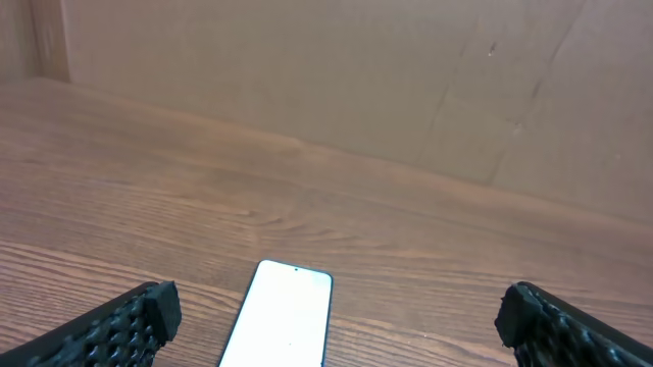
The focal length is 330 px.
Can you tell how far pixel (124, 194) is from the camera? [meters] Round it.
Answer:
about 0.38 m
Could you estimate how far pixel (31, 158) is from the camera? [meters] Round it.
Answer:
about 0.40 m
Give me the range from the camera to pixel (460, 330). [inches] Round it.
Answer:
about 12 in
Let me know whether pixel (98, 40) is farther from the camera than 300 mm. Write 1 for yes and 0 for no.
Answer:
1
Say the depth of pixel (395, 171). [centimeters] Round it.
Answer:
about 59 cm
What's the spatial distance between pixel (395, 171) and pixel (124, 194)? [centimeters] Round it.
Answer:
about 41 cm
